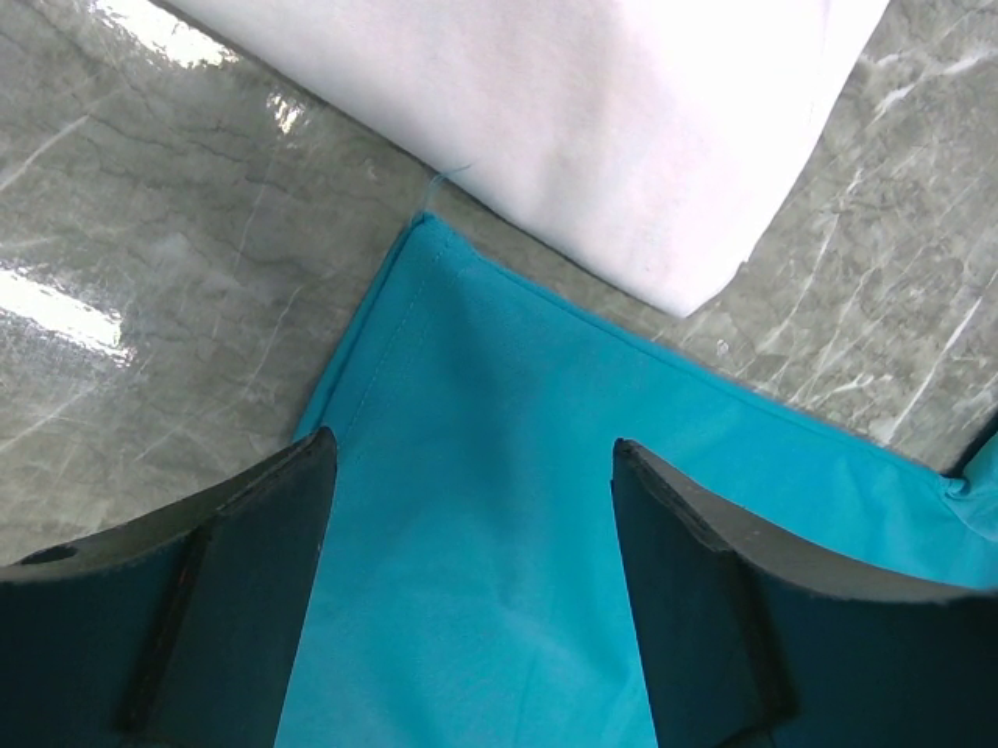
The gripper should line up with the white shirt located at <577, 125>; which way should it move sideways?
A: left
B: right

B

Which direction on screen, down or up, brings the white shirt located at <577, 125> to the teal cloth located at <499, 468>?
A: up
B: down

B

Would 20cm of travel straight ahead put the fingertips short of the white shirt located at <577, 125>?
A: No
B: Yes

A

